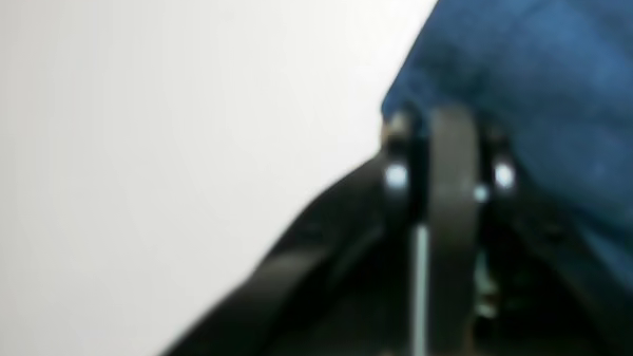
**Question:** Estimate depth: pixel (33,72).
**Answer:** 6.7 inches.

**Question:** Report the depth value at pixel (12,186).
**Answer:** 6.2 inches.

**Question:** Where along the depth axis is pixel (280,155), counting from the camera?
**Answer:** 5.1 inches.

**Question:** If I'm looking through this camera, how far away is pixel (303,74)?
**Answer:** 5.3 inches.

